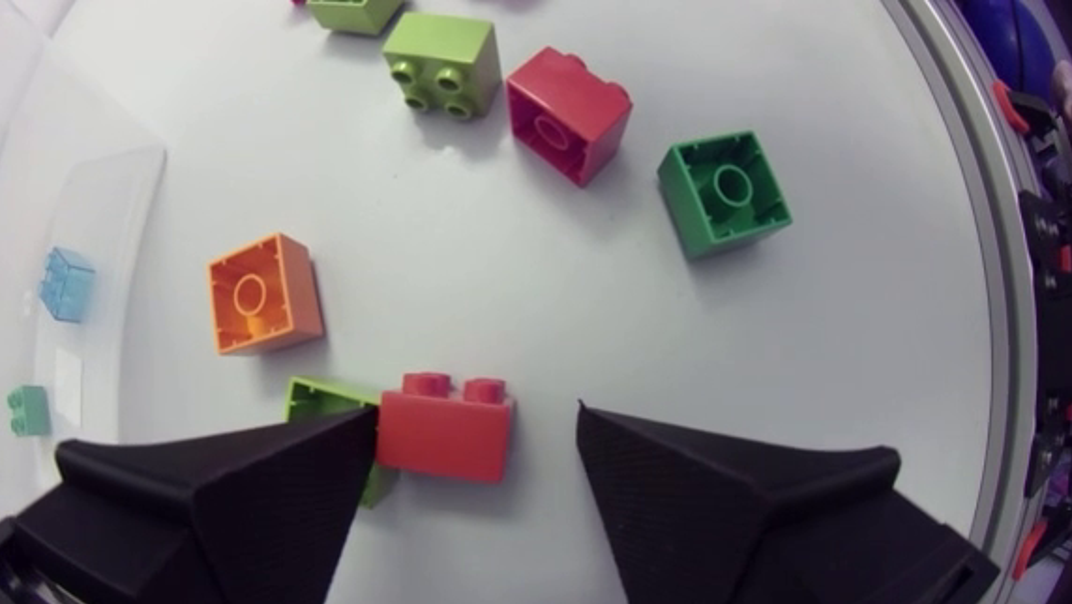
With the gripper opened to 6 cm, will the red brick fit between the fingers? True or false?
True.
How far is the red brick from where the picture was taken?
About 9.7 cm.
